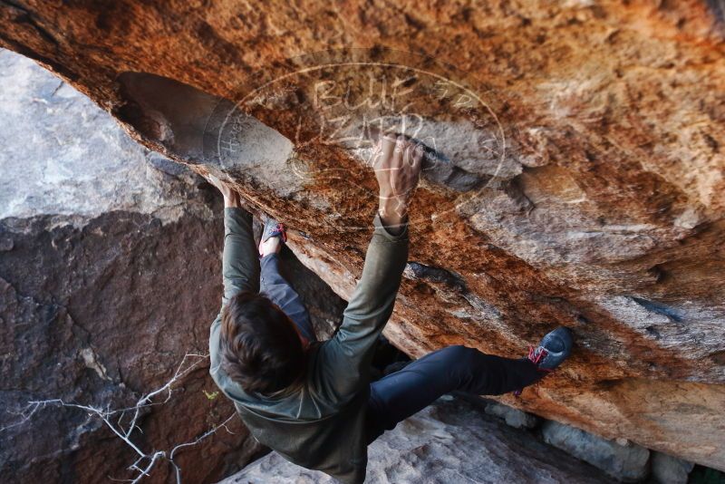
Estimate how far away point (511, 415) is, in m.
3.725
